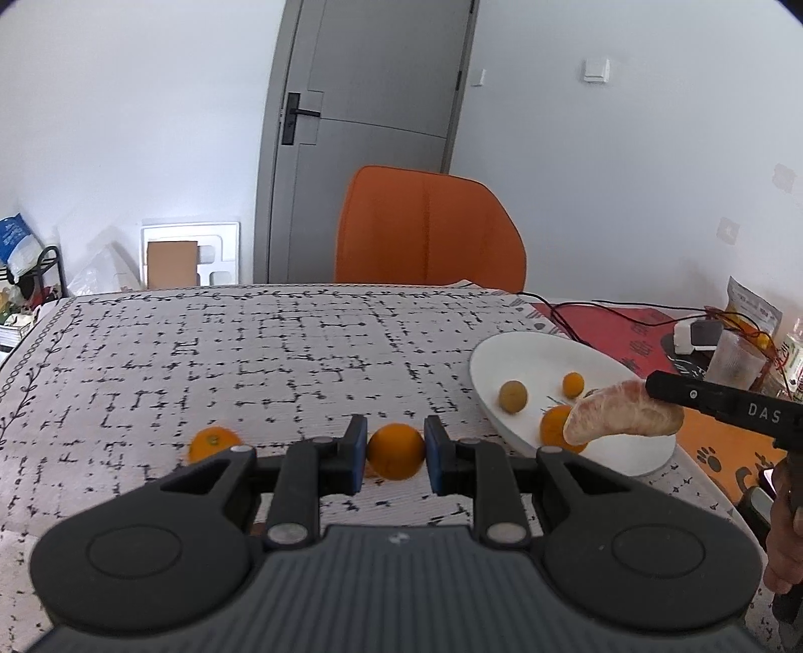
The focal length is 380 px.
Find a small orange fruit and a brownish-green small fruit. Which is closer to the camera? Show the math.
Small orange fruit: at (572, 385), depth ~ 33.1 cm
Brownish-green small fruit: at (513, 396), depth ~ 29.6 cm
Compare the depths: 29.6 < 33.1
Closer: brownish-green small fruit
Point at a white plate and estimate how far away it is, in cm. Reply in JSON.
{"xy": [507, 352], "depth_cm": 34.9}
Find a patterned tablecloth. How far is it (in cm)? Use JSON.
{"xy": [251, 362], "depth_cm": 30.8}
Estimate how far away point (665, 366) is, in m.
0.469
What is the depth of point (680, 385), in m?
0.169
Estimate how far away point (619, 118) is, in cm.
77.6
